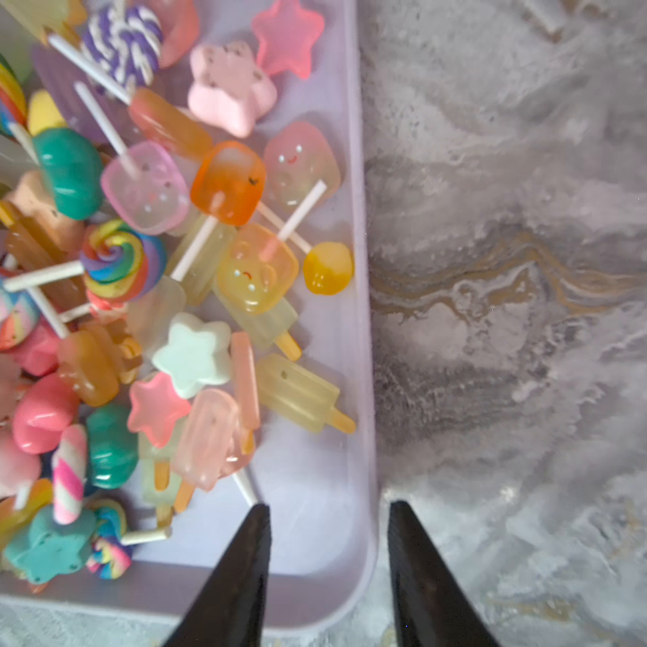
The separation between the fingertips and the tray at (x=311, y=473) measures 1.1in.
